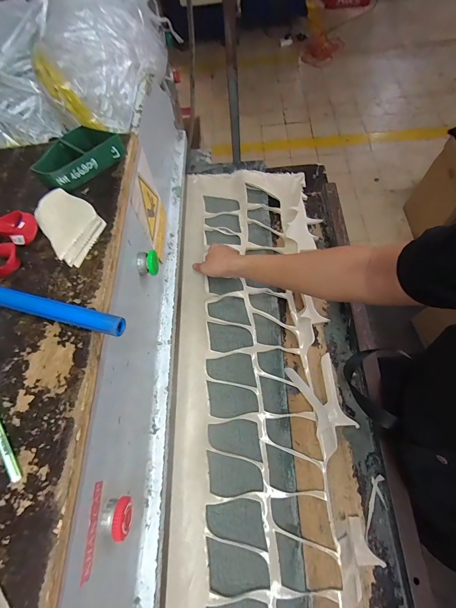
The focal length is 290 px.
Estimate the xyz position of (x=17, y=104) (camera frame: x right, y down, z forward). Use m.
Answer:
(-0.389, -0.369, 0.540)

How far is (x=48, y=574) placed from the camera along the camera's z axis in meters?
0.221

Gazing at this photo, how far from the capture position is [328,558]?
0.463m

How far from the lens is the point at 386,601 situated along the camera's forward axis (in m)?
0.440

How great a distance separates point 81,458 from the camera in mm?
261

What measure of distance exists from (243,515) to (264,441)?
0.121m

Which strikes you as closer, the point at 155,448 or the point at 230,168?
the point at 155,448

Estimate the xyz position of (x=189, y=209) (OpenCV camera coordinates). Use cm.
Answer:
(-10.5, -25.3, 78.5)

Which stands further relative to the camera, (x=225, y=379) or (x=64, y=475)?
(x=225, y=379)

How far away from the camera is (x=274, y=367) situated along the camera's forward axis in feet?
1.911

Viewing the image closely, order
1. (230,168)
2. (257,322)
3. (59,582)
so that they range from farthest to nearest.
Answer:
(230,168) > (257,322) > (59,582)

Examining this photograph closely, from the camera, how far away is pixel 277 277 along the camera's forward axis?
19.91 inches

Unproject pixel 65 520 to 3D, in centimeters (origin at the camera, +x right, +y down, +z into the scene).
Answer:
(-13.3, 17.7, 23.9)

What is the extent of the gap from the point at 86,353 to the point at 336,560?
503mm

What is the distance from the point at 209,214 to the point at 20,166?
42.0 centimetres

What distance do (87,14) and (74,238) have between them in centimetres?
40.4

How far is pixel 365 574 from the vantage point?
0.454 metres

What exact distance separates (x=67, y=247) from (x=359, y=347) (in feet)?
1.752

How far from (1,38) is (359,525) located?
1099mm

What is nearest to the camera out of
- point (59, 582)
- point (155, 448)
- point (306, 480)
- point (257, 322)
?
point (59, 582)

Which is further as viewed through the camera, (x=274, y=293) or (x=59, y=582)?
(x=274, y=293)

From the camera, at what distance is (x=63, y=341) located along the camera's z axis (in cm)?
30.1

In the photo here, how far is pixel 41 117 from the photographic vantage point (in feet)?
1.816
